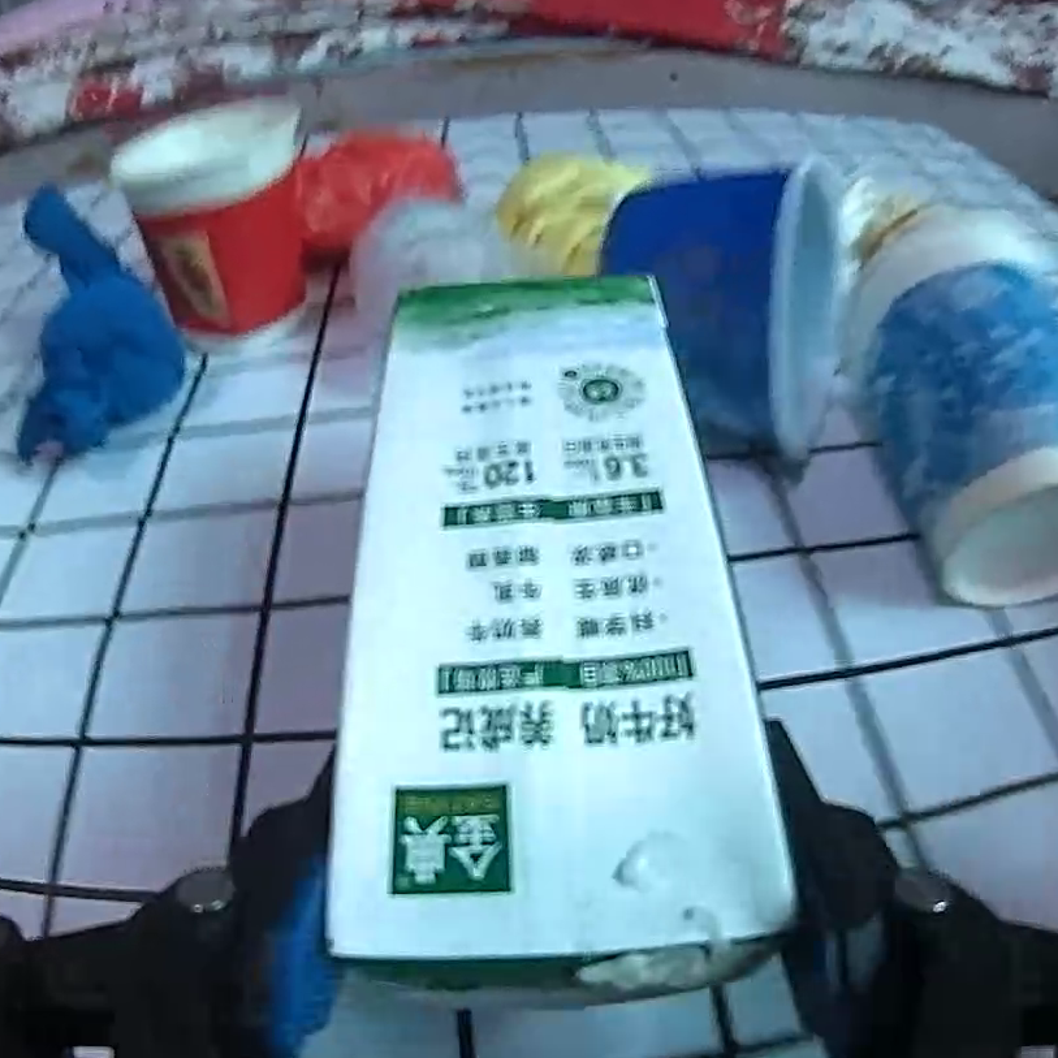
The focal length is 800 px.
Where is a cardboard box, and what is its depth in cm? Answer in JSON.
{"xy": [552, 803], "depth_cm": 8.7}
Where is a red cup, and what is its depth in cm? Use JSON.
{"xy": [204, 181], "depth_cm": 21.8}
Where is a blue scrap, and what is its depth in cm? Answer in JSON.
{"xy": [111, 352], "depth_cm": 21.9}
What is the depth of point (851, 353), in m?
0.209
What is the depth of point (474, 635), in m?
0.102
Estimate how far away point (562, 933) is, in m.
0.077
